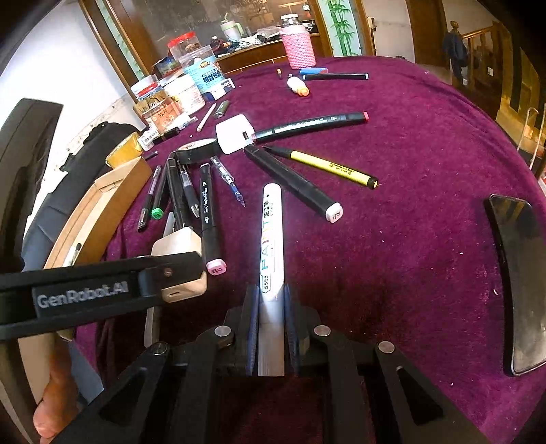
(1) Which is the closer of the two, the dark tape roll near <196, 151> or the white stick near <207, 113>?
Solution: Of the white stick near <207, 113> and the dark tape roll near <196, 151>, the one nearer the lens is the dark tape roll.
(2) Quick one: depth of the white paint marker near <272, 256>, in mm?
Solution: The range from the camera to the white paint marker near <272, 256> is 133 millimetres.
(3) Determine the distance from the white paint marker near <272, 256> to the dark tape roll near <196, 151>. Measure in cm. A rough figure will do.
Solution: The Euclidean distance from the white paint marker near <272, 256> to the dark tape roll near <196, 151> measures 18 centimetres.
